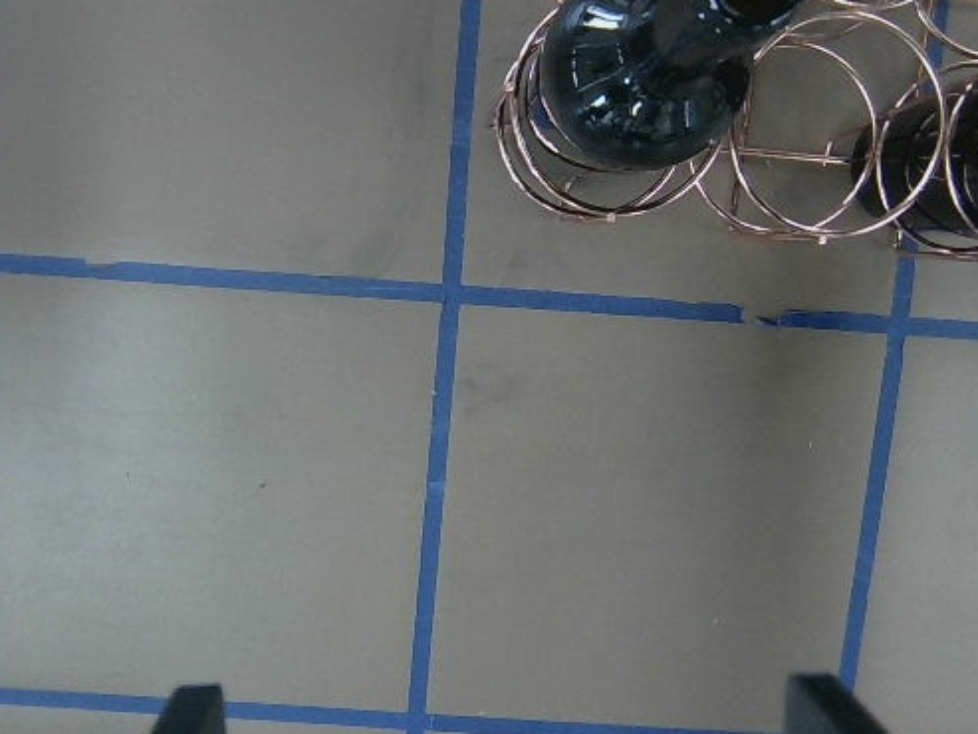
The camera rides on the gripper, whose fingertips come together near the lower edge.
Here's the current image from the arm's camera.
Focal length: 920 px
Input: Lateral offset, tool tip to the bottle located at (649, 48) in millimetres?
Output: The lateral move that lines the hand up with the bottle located at (649, 48) is 52mm to the right.
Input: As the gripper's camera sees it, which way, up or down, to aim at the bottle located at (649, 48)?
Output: For the jaws to point directly at the bottle located at (649, 48), the camera frame direction is up.
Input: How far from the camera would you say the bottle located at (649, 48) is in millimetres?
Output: The bottle located at (649, 48) sits 272mm from the camera.
